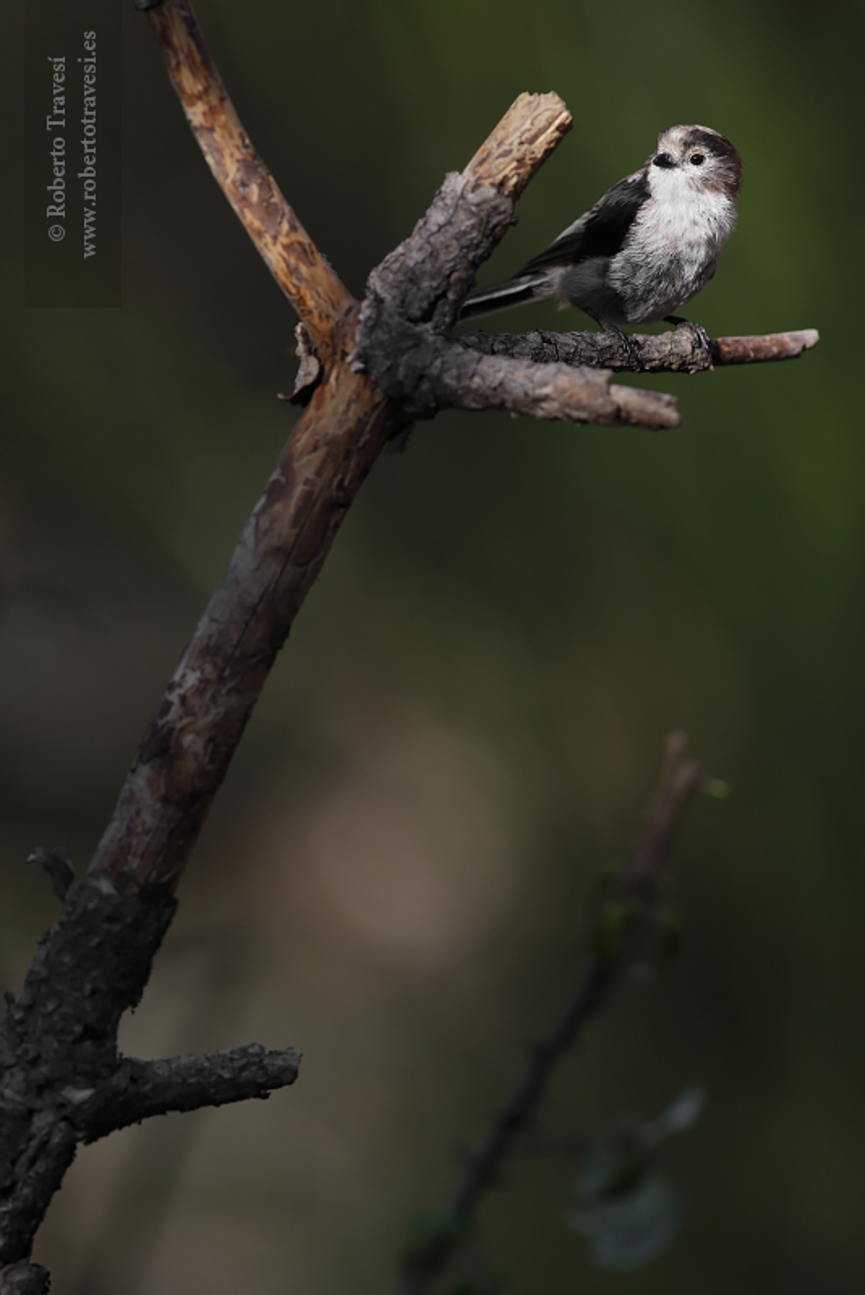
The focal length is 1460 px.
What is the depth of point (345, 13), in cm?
71.1
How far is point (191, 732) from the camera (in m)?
0.298
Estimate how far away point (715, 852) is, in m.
0.758
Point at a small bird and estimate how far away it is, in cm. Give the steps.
Position in the image: (637, 240)
Endpoints: (462, 318), (741, 165)
Size in the image = sqrt((741 - 462)**2 + (318 - 165)**2) = 318 px
Real size ~ 8.9 cm
Depth = focal length * real size / size in the image = 1460 * 8.9 / 318 = 40.9 cm
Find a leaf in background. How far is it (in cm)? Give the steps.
Position in the image: (630, 1224)
Endpoints: (588, 1244), (677, 1200)
Size in the image = sqrt((677 - 588)**2 + (1244 - 1200)**2) = 99 px
Real size ~ 3.7 cm
Depth = focal length * real size / size in the image = 1460 * 3.7 / 99 = 54.6 cm
